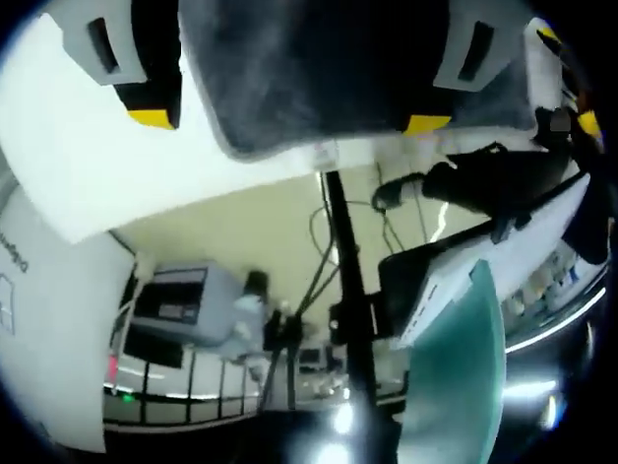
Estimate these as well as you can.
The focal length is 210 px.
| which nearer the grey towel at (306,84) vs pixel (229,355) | the grey towel at (306,84) |
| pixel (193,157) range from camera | 0.18 metres |
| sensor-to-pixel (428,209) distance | 1.45 metres |
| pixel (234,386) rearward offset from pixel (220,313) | 2.03 metres |
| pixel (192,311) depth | 1.45 metres |
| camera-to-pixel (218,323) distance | 1.56 metres |
